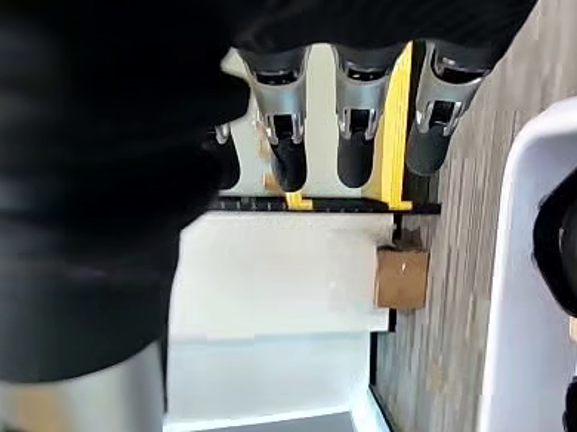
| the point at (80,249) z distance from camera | 0.053 m |
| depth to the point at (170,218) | 0.060 m |
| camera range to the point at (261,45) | 0.080 m |
